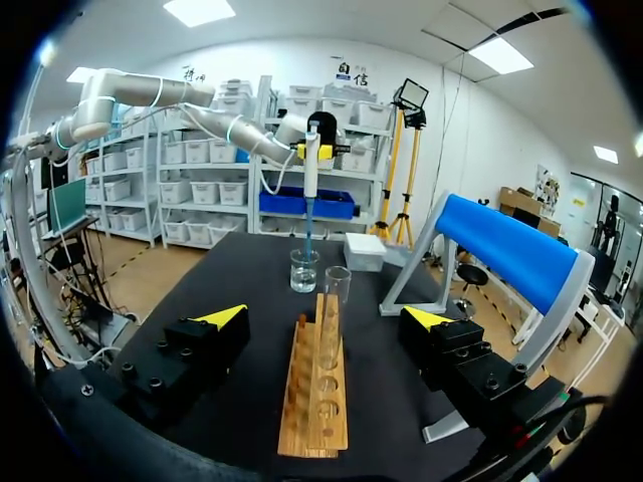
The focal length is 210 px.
Q1. does the camera sit more than 0.2 m from the tube at x=338, y=292
(Y/N)
A1. N

Q2. Of pixel x=337, y=371 and pixel x=478, y=314, is the latter farther from the camera? (Y/N)
A2. Y

Q3. From where this photo was taken, how far away is pixel x=420, y=267?
A3. About 0.633 m.

Q4. camera to pixel x=474, y=184 distance pls
A4. The camera is 2.358 m from pixel x=474, y=184.

Q5. Which object lies further away from the lens, pixel x=272, y=74 or pixel x=334, y=133?
A5. Pixel x=272, y=74 sits farther back.

Q6. From where this photo was taken, how far away is pixel x=353, y=331?
A6. Maybe 0.364 m.

Q7. Please give distance of pixel x=474, y=184 from the tube at x=338, y=292.
A7. Close to 3.101 m.

